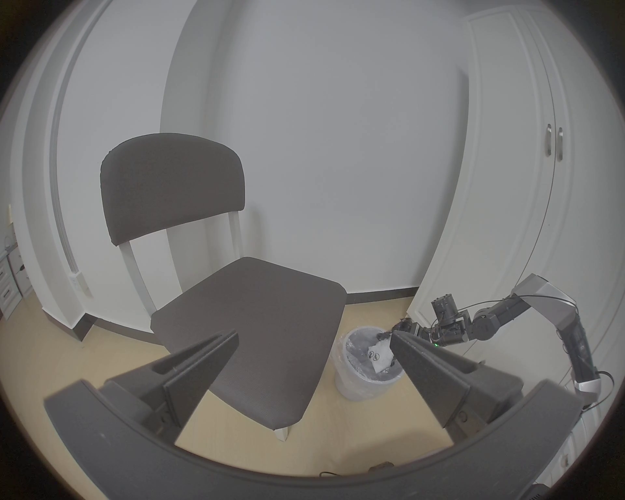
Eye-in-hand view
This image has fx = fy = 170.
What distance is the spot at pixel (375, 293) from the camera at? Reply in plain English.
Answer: Close to 1033 mm.
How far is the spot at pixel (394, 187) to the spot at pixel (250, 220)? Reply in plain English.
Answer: Around 687 mm, point to point.
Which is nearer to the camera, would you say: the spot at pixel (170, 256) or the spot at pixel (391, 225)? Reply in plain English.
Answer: The spot at pixel (170, 256) is closer.
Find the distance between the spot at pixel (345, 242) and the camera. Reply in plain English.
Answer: Close to 824 mm.
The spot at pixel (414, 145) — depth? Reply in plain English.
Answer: It's 656 mm away.
